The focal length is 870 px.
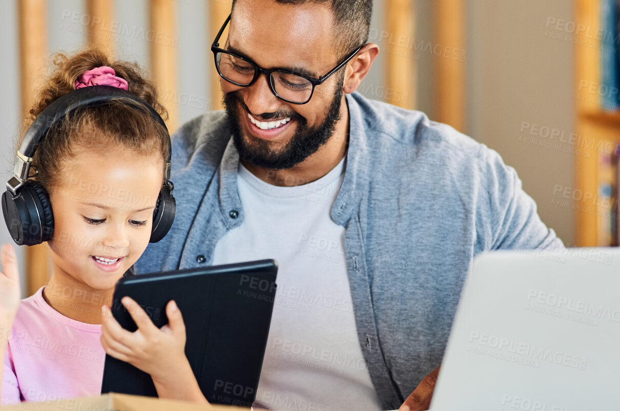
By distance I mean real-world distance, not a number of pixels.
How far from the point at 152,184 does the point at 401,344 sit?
519 millimetres

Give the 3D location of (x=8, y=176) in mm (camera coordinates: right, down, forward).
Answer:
(-670, -65, 1939)

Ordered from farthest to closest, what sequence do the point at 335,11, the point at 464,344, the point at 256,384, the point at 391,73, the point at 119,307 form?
the point at 391,73
the point at 335,11
the point at 256,384
the point at 119,307
the point at 464,344

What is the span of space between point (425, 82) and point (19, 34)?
1215 mm

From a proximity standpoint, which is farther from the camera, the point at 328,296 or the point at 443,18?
the point at 443,18

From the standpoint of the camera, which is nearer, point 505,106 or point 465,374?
point 465,374

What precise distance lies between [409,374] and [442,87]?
130cm

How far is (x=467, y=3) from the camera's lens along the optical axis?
2607 mm

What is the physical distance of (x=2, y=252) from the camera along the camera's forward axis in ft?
2.93

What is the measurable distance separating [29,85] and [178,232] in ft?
2.02

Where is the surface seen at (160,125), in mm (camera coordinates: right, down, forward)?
(-210, -112, 1214)

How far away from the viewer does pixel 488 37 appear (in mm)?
2554

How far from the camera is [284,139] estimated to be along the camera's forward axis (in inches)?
57.2

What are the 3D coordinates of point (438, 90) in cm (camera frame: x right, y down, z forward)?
(38, -34, 256)

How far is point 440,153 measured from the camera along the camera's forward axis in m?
1.53

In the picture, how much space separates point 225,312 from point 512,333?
38 cm

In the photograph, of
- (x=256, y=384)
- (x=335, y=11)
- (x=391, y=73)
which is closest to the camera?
(x=256, y=384)

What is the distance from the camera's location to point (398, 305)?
4.74 feet

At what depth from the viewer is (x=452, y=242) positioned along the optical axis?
57.8 inches

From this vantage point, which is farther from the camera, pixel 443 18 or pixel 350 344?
pixel 443 18

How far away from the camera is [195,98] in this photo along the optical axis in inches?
88.7

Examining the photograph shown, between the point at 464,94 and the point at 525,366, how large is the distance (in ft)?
6.26

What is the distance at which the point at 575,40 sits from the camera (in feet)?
7.58
